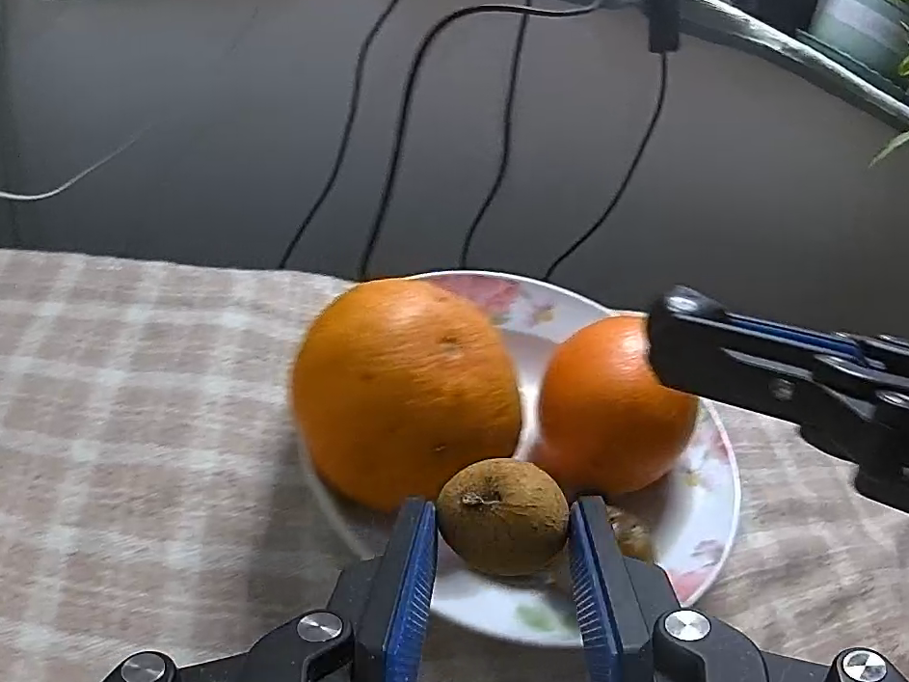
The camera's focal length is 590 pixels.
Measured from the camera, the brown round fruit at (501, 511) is 11.4 centimeters away.
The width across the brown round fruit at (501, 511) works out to 2.6 centimeters.
